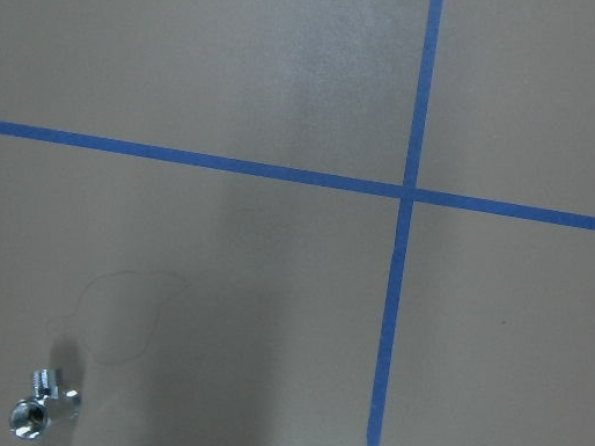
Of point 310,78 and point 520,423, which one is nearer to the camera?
point 520,423

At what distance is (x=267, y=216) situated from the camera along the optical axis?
0.405 m

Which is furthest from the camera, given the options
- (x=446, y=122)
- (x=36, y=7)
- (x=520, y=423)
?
(x=36, y=7)

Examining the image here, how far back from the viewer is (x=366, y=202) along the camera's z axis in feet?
1.326

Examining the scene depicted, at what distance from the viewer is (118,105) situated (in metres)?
0.423

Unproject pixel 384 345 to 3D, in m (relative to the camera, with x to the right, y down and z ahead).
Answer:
(0.064, 0.089, 0.388)

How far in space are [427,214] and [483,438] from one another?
164mm

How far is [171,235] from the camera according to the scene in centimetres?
40.6

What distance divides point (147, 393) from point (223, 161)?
7.16 inches

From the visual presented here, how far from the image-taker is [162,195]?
0.410 meters

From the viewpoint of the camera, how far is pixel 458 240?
1.304ft

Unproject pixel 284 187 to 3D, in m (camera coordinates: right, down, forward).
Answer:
(-0.010, -0.027, 0.408)

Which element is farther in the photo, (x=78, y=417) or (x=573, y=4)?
(x=573, y=4)

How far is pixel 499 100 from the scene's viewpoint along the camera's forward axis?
0.412 metres

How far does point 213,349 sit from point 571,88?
0.335 meters

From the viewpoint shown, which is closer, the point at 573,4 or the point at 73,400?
the point at 73,400

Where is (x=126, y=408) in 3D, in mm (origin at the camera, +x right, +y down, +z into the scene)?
(-125, 136, 387)

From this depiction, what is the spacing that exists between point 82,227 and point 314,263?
0.590ft

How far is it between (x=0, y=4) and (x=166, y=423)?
1.191 feet

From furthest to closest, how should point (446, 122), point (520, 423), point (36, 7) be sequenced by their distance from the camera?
point (36, 7) > point (446, 122) > point (520, 423)

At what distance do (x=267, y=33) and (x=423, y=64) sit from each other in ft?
0.409

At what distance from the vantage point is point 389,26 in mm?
425

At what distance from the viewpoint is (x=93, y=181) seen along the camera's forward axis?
0.414 meters
